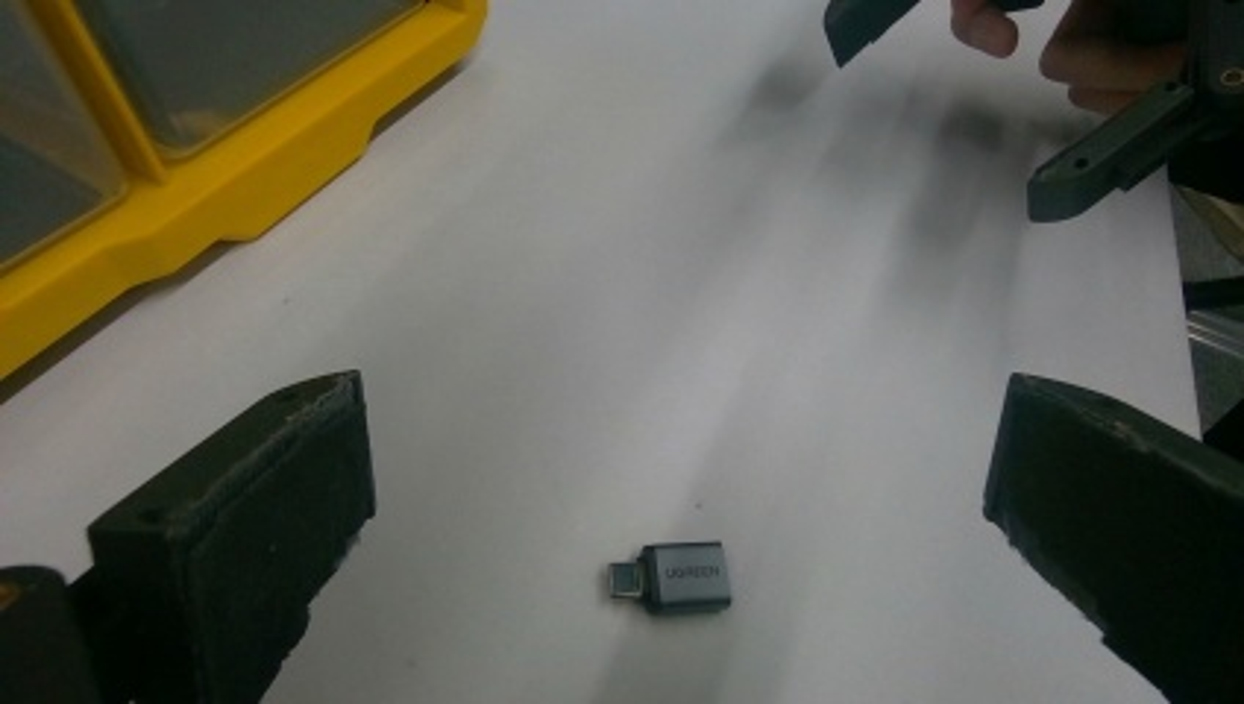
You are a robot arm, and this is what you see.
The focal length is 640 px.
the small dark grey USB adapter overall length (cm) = 2.7
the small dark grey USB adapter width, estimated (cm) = 1.4
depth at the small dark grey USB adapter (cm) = 14.3
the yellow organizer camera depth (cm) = 16.6
